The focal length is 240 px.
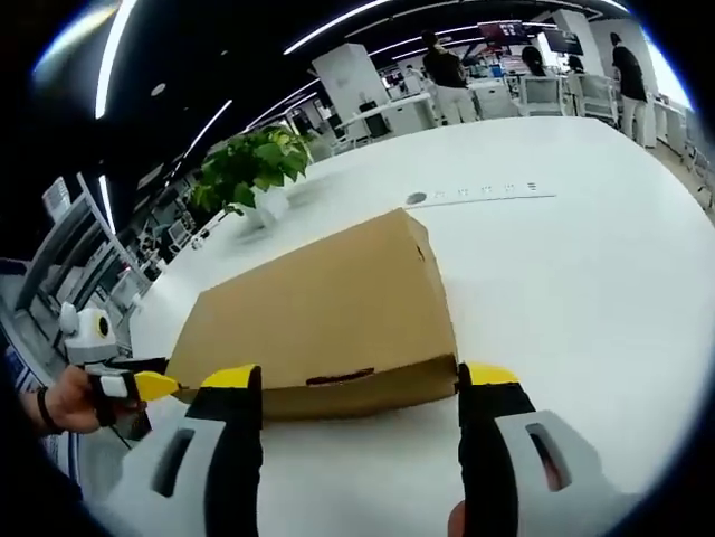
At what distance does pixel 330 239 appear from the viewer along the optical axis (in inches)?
8.29

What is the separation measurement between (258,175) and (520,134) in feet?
2.345

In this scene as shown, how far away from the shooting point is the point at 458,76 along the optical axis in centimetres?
166.6

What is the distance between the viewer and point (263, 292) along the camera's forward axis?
19.7 centimetres

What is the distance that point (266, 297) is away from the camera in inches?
7.41

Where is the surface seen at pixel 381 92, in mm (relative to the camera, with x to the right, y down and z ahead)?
(512, -3859, 4245)

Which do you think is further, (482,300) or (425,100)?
(425,100)

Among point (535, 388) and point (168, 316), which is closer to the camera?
point (535, 388)

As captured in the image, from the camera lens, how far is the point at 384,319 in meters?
0.125

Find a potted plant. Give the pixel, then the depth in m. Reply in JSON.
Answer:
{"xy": [255, 168], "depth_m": 0.527}

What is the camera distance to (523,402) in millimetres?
63

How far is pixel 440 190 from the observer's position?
0.396 metres

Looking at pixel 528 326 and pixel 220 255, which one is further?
pixel 220 255

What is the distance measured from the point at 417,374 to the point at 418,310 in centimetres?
3.4

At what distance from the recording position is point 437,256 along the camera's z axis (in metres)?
0.280

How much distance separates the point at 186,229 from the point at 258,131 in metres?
5.356

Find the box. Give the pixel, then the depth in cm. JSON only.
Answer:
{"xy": [324, 314], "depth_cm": 14.5}

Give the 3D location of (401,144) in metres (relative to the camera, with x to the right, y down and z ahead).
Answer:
(0.149, -0.413, 0.733)

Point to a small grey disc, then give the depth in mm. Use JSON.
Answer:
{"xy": [416, 199], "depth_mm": 405}
